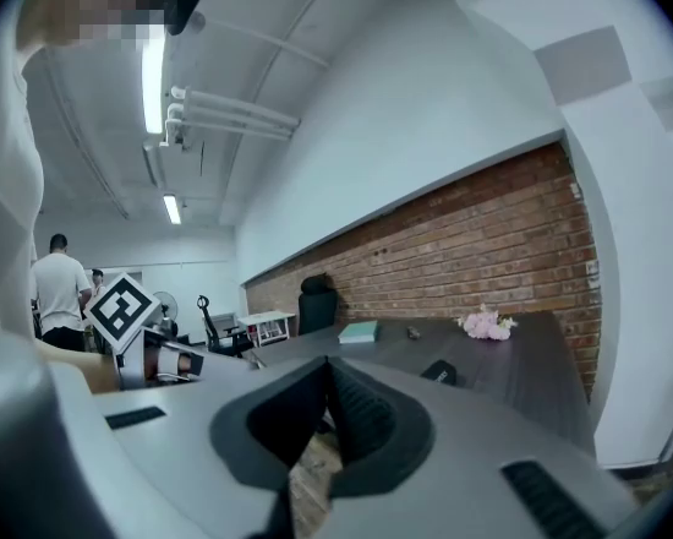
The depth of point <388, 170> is 0.93 metres.
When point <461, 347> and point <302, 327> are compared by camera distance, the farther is point <302, 327>.
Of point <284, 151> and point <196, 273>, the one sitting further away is point <196, 273>.
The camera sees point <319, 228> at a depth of 1.47 metres.
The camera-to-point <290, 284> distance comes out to 2.28 metres.
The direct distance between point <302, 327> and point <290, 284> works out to 0.80 metres.
